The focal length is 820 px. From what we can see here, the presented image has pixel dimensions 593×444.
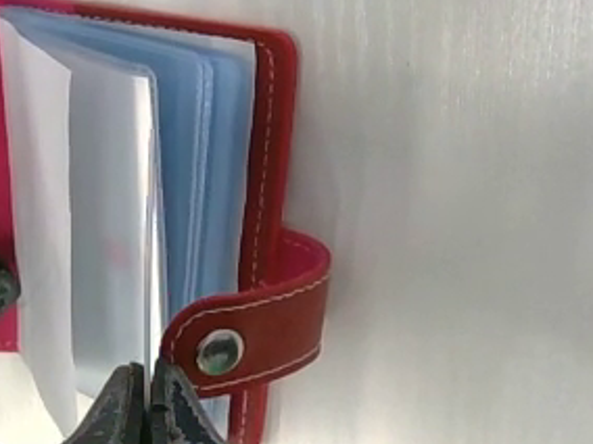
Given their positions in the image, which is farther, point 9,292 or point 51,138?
point 9,292

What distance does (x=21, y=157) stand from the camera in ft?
0.632

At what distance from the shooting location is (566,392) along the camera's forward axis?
6.10 inches

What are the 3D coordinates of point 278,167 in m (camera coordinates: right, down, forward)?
(-0.004, -0.011, 0.166)

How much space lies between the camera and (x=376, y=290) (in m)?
0.170

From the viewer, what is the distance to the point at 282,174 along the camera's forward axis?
0.167 metres

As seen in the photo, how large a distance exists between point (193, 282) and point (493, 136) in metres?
0.063

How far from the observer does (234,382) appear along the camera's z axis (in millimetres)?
149

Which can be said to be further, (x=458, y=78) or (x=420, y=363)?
(x=420, y=363)

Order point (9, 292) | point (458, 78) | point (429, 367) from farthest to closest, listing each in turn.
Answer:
point (9, 292) > point (429, 367) > point (458, 78)

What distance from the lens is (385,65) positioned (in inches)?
6.09

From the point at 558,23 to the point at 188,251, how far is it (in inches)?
3.00

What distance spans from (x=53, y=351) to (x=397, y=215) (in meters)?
0.094

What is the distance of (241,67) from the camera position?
0.156 m

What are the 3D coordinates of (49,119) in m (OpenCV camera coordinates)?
(-0.053, -0.022, 0.171)

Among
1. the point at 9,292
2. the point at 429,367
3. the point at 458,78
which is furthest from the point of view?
the point at 9,292

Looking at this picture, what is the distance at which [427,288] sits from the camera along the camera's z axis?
0.163 m

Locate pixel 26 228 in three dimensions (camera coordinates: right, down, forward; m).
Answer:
(-0.068, 0.001, 0.200)

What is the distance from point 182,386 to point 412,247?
58mm

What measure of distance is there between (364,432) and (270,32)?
8.8 cm

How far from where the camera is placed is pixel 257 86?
16.2 cm
